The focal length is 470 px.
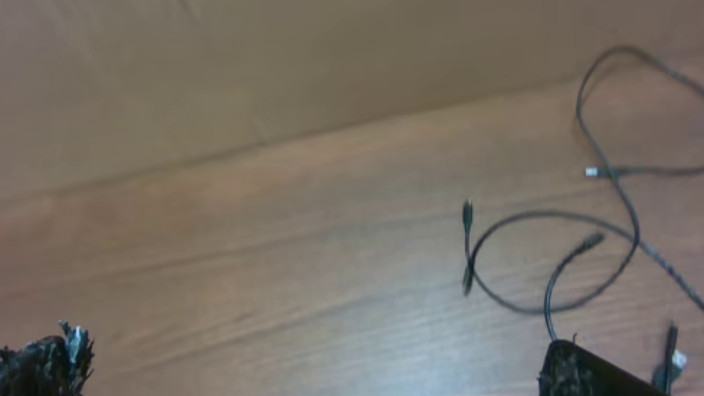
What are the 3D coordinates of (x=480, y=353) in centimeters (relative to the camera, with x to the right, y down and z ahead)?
(13.9, 17.0, 52.5)

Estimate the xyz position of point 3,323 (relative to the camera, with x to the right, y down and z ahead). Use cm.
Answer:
(-51.5, 18.6, 64.9)

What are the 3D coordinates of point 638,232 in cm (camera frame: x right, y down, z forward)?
(32.4, 3.9, 55.4)

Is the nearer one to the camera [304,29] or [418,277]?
[304,29]

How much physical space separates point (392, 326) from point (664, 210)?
339 millimetres

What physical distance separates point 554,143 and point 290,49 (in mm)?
361

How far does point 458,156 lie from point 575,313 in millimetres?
237

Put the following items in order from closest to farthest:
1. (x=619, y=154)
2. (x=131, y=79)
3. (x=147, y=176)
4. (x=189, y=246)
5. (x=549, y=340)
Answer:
(x=549, y=340), (x=131, y=79), (x=619, y=154), (x=189, y=246), (x=147, y=176)

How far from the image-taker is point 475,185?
618 millimetres

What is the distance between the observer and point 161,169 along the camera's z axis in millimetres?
726

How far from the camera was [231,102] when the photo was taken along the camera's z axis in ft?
2.043

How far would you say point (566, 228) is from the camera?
22.53 inches

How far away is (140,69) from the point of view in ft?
1.812

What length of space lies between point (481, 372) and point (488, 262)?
0.125 m

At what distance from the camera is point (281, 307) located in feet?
1.932

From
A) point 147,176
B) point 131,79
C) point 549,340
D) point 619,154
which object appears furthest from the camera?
point 147,176

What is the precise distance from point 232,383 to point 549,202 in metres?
0.443

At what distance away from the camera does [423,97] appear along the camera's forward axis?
0.664 metres

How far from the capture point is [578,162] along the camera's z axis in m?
0.608

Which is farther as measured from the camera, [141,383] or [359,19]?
[141,383]

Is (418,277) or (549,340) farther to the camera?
(418,277)

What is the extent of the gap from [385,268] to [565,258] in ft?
0.679

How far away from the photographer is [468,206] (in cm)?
60.6
